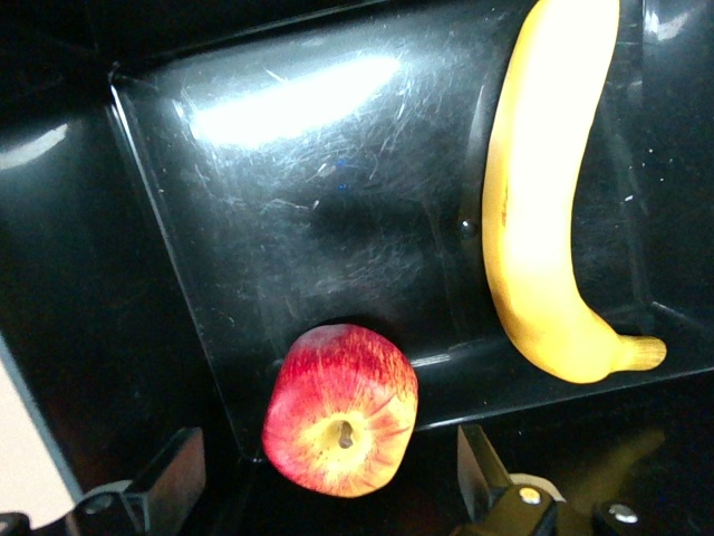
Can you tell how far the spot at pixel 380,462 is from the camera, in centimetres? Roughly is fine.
18 centimetres.
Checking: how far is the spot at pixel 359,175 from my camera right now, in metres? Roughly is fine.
Estimated at 0.21 metres.
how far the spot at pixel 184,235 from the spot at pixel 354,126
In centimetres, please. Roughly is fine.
approx 10 centimetres
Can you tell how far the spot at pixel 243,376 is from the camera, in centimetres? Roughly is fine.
Close to 24 centimetres.
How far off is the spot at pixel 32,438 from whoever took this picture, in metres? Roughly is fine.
0.25 metres from the camera.
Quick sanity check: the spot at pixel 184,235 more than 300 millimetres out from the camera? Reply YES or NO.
NO.
